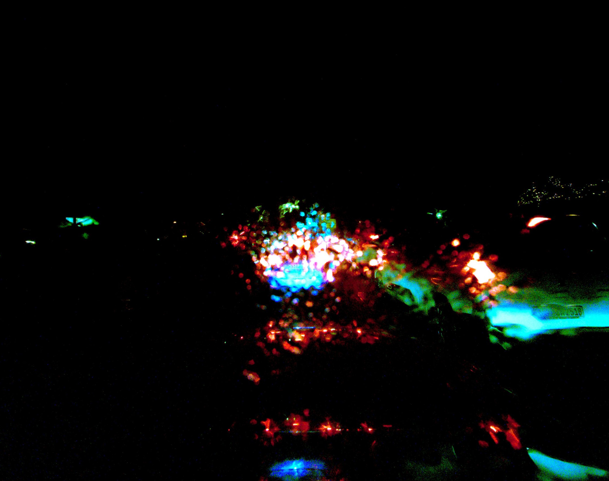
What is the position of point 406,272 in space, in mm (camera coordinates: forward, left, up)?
(4366, -1867, -635)

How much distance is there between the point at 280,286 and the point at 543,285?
4.63m

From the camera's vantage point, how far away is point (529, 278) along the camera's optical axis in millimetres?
2590

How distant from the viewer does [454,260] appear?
299cm

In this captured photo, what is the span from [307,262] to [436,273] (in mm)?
3119

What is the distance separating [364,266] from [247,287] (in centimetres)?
503

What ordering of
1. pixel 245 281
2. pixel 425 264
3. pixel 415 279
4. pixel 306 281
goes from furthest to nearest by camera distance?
pixel 245 281 > pixel 306 281 > pixel 415 279 > pixel 425 264

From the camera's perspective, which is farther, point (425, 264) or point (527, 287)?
point (425, 264)

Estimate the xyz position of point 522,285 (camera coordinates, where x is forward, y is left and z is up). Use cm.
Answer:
(258, -242, -52)

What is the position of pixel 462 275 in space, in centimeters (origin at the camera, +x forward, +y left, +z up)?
(279, -189, -44)

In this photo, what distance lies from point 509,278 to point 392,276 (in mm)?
2550

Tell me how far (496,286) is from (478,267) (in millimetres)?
270

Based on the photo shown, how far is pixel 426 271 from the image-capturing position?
143 inches

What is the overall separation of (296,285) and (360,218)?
144 feet

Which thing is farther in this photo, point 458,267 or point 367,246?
point 367,246

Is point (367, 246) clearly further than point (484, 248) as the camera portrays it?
Yes

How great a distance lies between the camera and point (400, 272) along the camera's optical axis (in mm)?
4643

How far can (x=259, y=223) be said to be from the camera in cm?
1539

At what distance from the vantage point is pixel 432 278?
3.48m

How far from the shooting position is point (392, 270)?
16.7ft

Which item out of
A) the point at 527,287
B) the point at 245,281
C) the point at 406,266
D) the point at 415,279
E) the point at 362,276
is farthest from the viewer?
the point at 362,276

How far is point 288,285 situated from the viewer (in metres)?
5.62

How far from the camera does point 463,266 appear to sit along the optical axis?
2.83m
